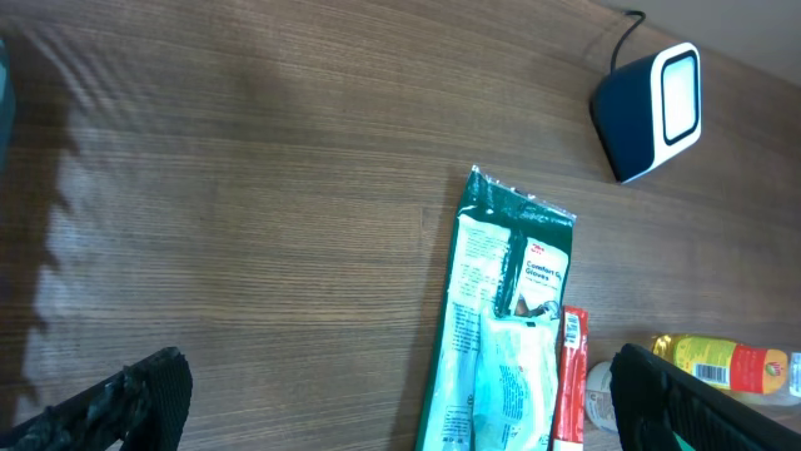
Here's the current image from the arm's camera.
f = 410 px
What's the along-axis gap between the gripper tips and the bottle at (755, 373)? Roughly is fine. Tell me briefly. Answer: The gripper's remaining advance to be level with the bottle at (755, 373) is 0.20 m.
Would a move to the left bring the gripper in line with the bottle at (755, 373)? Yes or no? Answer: No
